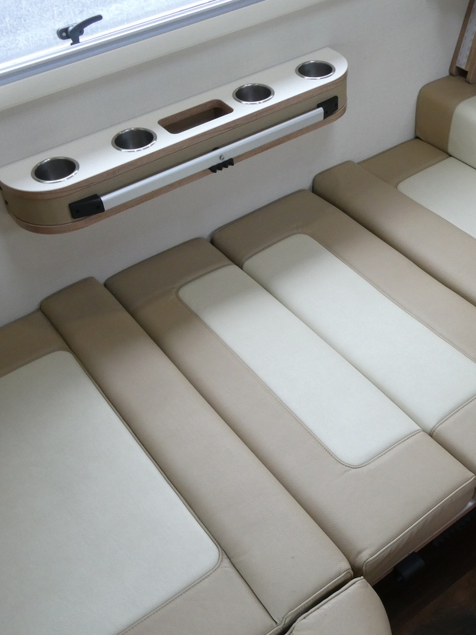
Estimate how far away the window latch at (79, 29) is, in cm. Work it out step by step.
Edge pixels: (57, 36), (102, 18)
Physical span ≈ 9.7 cm
Span in pixels = √((102 − 57)² + (36 − 18)²) = 48 px
Focal length ≈ 680 px
Depth = focal length × physical span / span in pixels = 680 × 9.7 / 48 = 137.4 cm
